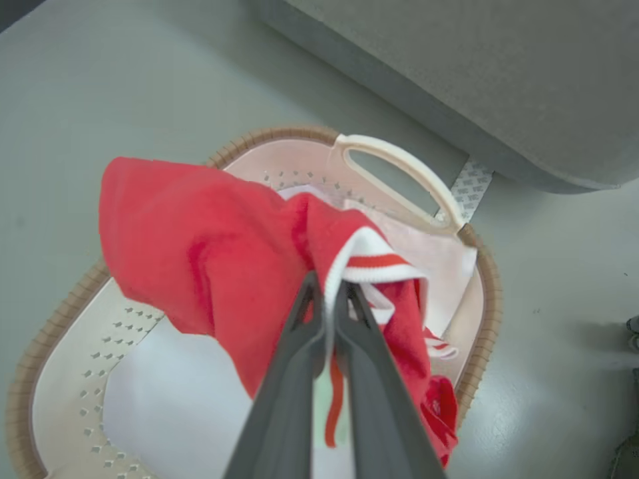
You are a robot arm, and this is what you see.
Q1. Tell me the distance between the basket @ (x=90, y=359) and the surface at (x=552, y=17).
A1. about 407mm

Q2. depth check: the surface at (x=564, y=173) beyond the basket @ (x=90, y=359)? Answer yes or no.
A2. yes

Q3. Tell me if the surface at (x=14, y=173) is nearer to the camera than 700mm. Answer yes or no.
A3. yes

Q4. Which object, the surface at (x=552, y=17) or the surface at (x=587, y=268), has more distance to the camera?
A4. the surface at (x=587, y=268)

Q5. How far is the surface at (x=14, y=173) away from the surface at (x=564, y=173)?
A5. about 612mm

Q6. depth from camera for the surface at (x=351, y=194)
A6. about 286mm

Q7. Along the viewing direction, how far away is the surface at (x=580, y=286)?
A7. about 405mm

